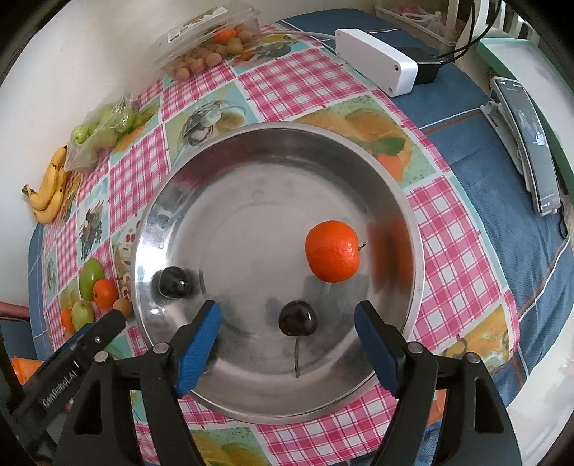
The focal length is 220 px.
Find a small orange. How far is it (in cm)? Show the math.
Pixel: (332, 243)
Edge pixels: (326, 221), (338, 282)
Apparent span = √((338 - 326)² + (282 - 221)²) = 62 px
Actual span ≈ 3.9 cm
Depth = focal length · actual span / apparent span = 220 · 3.9 / 62 = 13.8 cm
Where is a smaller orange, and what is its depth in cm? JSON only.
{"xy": [104, 290], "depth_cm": 18.4}
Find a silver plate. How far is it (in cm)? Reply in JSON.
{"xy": [232, 217], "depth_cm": 18.8}
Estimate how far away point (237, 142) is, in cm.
17.3
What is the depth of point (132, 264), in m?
0.165
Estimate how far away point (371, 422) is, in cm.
12.4
